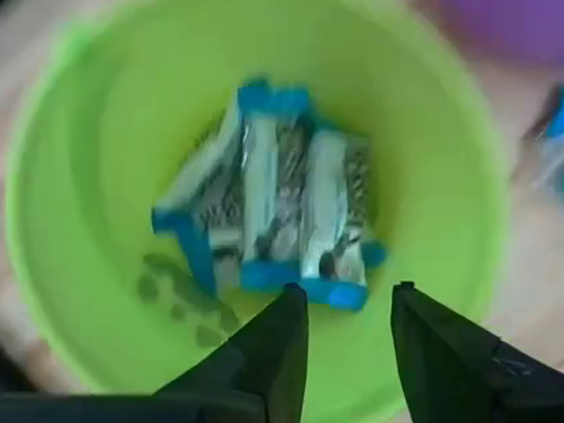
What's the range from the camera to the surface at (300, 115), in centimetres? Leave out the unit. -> 20.9
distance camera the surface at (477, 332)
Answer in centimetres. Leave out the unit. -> 7.5
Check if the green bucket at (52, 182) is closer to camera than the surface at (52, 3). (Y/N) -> Y.
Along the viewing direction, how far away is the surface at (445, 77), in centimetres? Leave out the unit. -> 12.4
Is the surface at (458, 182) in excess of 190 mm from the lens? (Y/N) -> N.
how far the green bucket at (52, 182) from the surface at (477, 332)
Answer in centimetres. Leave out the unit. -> 13.5
